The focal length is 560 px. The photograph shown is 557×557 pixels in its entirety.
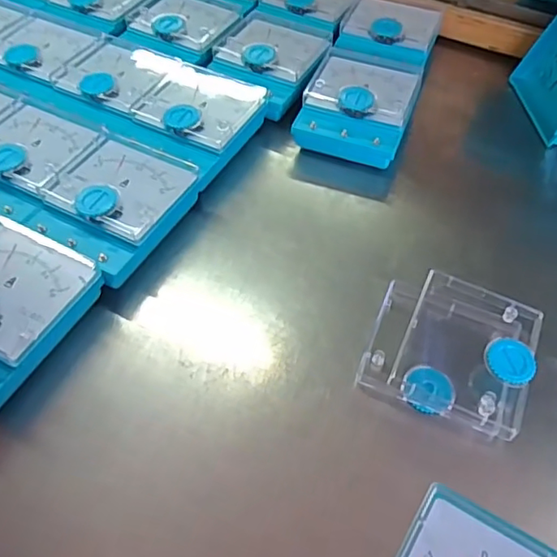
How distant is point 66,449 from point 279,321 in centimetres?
16.5

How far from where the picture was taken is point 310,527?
0.35m

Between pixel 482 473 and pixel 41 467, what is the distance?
28.2 cm

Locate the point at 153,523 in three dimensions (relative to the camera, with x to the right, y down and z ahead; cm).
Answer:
(-7.5, 14.6, 35.0)

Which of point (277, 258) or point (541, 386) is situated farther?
point (277, 258)

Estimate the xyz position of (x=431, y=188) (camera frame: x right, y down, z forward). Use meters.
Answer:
(0.141, -0.083, 0.502)

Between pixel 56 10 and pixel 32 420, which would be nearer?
pixel 32 420

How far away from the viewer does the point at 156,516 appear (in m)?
0.35

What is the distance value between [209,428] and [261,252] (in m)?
0.15

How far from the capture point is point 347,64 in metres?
0.54

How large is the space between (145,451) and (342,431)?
0.13 m

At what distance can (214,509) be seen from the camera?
14.04 inches

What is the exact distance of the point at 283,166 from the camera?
52.6 centimetres

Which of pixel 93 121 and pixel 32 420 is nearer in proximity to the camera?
pixel 32 420

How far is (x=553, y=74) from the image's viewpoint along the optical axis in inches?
21.38

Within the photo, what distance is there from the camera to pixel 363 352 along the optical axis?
403 mm

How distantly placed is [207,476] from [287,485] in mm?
51

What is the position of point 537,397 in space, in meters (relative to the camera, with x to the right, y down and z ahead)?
(0.179, 0.081, 0.385)

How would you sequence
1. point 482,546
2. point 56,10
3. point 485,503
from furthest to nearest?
point 56,10 > point 485,503 > point 482,546

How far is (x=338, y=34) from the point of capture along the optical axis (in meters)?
0.57

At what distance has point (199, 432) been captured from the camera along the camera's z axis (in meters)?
0.38

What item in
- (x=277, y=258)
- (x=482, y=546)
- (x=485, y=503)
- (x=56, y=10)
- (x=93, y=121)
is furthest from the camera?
(x=56, y=10)

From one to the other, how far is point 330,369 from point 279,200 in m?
0.17
